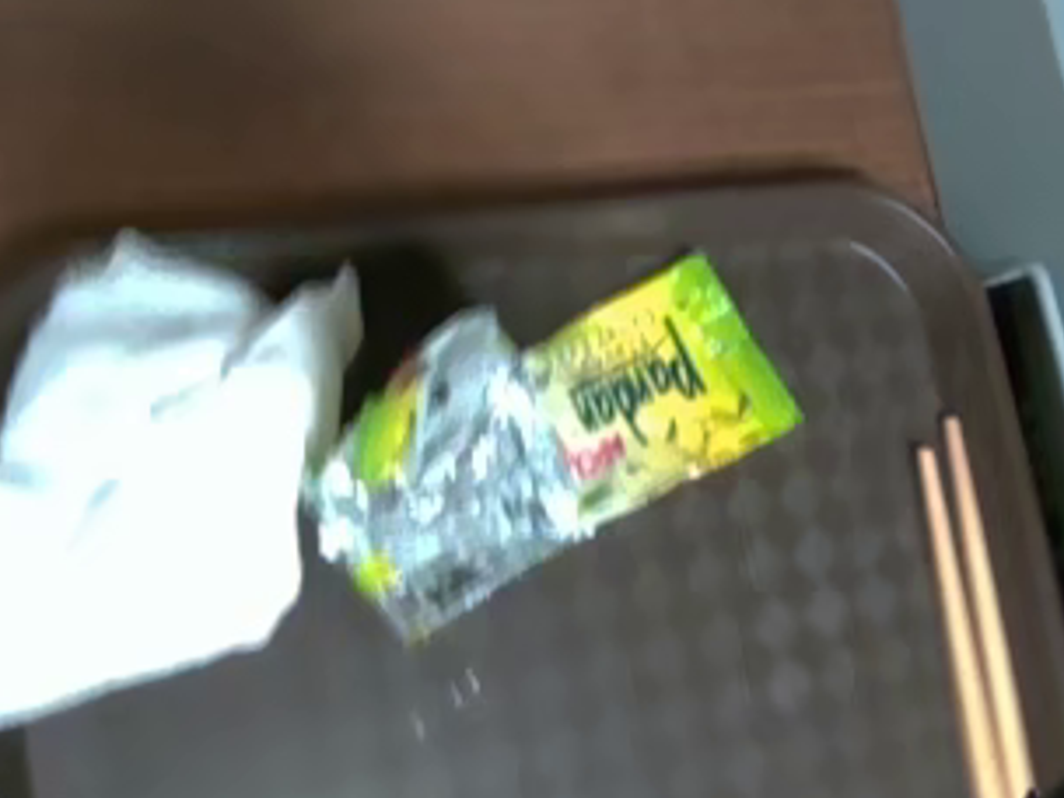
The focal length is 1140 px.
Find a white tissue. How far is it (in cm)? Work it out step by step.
Pixel: (106, 565)
Opposite edges: (82, 697), (156, 251)
Size in the image = √((156 − 82)² + (697 − 251)²) = 452 px
Actual size ≈ 10.6 cm
Distance = focal length × actual size / size in the image = 1140 × 10.6 / 452 = 26.7 cm
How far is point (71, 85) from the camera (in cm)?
29.0
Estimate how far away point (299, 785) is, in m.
0.277
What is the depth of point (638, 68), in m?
0.343
